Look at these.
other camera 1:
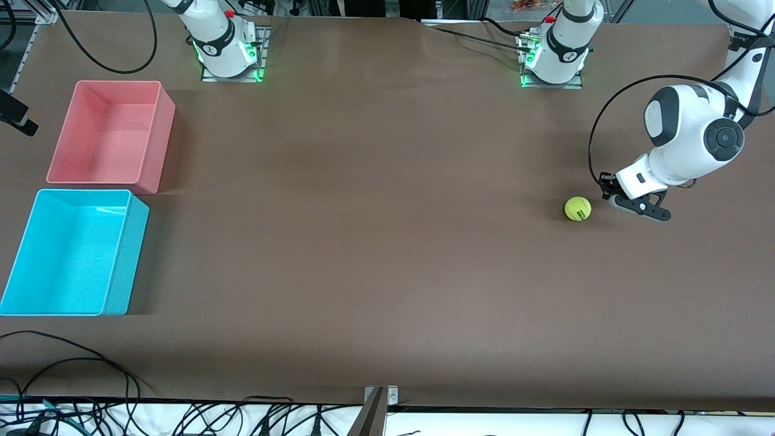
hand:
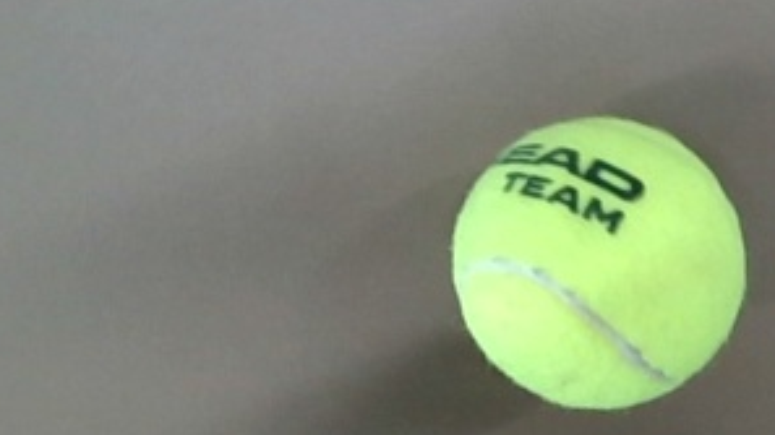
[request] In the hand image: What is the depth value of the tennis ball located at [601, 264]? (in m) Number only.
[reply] 0.204
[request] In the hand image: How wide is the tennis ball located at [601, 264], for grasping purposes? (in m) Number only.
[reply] 0.065
